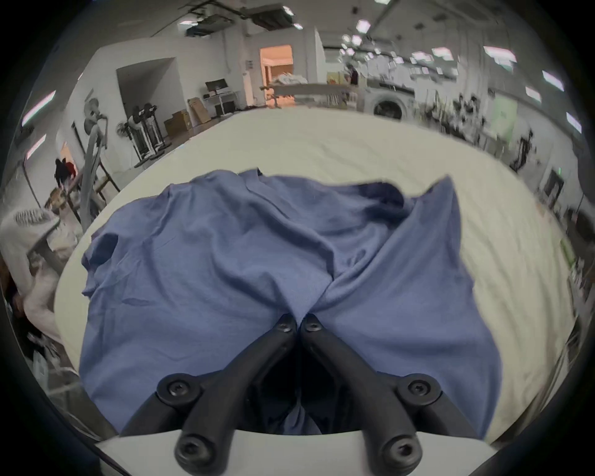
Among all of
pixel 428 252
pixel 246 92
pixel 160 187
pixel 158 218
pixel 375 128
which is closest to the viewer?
pixel 428 252

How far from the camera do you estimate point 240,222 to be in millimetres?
229

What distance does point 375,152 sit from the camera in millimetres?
416

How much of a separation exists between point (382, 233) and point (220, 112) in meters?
6.166

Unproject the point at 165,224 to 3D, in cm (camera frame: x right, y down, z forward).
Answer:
(-21.6, -2.3, 23.4)

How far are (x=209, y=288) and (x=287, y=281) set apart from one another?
0.300 feet

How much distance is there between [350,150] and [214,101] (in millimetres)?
6099

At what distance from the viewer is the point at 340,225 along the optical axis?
8.44 inches

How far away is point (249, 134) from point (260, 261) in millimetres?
536

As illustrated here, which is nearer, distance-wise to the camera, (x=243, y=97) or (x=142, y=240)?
(x=142, y=240)

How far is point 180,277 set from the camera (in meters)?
0.184

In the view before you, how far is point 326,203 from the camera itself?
0.761 ft

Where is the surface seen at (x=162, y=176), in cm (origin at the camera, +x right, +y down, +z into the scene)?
(-37.1, -16.9, 36.8)

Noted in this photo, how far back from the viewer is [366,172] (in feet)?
1.095

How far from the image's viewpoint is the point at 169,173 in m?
0.374

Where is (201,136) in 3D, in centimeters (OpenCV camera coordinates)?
(-40.9, -43.3, 59.5)

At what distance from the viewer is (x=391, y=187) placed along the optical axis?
23.4 cm

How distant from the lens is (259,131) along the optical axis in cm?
54.6

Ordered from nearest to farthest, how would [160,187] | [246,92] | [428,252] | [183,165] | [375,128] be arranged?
[428,252] → [160,187] → [183,165] → [375,128] → [246,92]

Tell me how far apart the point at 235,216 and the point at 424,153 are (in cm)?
62.7

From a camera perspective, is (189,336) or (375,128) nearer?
(189,336)

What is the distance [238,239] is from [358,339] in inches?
7.03

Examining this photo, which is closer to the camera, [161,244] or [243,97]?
[161,244]
